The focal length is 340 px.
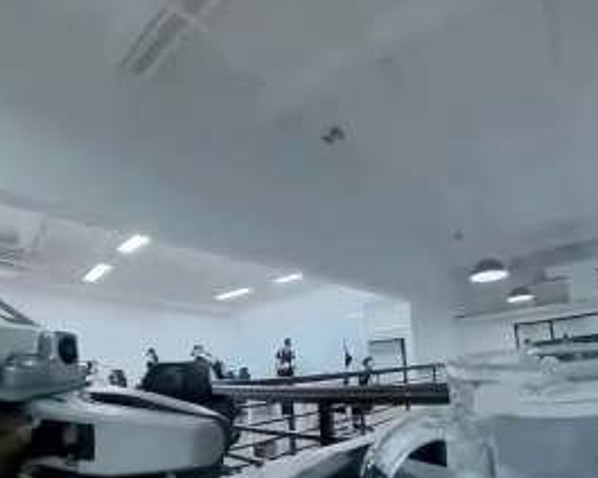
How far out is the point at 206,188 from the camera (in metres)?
2.917

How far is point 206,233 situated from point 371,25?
6.915ft

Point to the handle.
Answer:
(389, 454)

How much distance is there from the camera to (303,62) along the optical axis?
107.82 inches

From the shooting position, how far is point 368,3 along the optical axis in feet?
7.413

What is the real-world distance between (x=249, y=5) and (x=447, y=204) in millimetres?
3346

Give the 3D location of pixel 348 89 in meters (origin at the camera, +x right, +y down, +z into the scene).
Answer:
(0.406, -1.352, 2.958)

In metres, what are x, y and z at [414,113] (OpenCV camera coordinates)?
(1.080, -1.252, 3.144)

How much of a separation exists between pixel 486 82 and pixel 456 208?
2.029m

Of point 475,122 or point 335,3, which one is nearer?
point 335,3

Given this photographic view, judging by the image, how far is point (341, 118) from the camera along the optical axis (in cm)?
325.7

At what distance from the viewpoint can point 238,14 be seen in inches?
92.01

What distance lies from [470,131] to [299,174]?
6.080ft

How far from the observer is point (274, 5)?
230.0 centimetres

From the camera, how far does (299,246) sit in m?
3.529

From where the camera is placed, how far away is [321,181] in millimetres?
3689

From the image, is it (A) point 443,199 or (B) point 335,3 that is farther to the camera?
(A) point 443,199

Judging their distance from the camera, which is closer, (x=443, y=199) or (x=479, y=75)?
(x=479, y=75)
